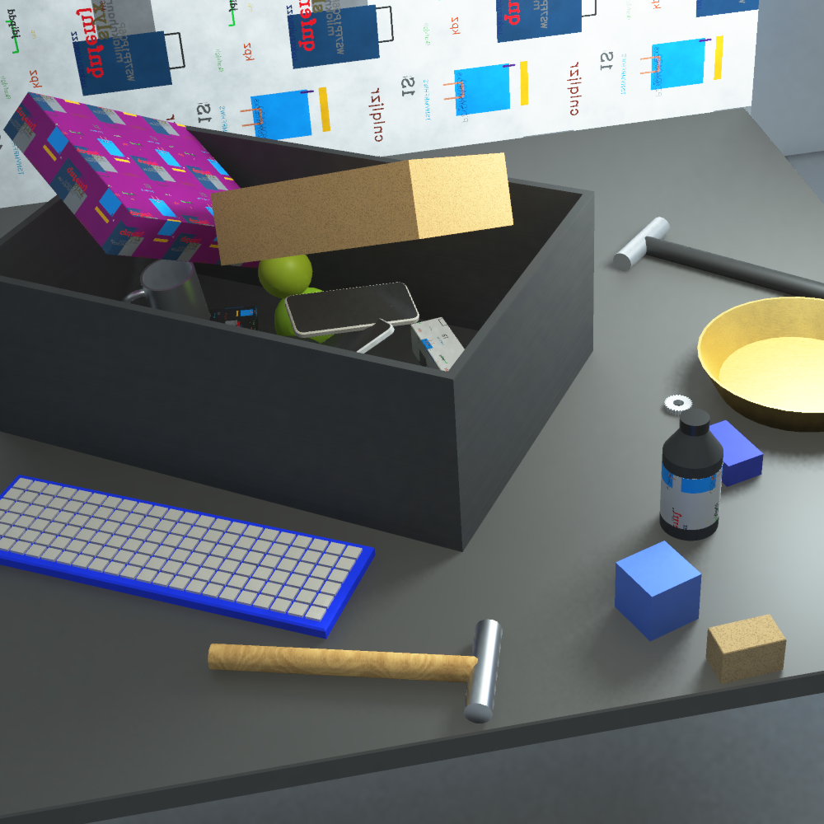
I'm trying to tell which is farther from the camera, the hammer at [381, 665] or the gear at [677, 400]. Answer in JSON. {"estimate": "gear"}
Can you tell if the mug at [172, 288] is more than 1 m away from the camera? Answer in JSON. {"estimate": true}
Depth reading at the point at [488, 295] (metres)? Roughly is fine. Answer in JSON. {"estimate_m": 1.9}
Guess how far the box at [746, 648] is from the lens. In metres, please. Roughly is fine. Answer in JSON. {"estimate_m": 1.4}
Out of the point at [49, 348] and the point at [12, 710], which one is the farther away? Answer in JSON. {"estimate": "point at [49, 348]"}
